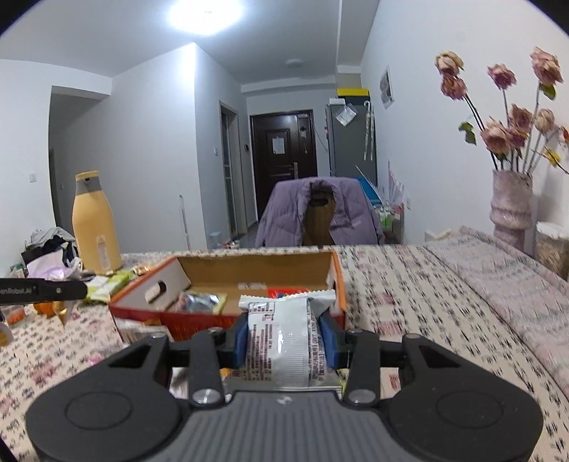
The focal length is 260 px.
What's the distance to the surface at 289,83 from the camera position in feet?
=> 13.1 feet
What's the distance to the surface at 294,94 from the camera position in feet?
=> 13.8 feet
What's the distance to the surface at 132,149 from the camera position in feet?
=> 8.9 feet
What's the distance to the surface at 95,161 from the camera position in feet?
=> 9.2 feet
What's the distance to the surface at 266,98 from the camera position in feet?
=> 14.1 feet
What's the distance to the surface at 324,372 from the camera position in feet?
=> 0.3 feet
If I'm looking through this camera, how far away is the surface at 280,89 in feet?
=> 13.8 feet
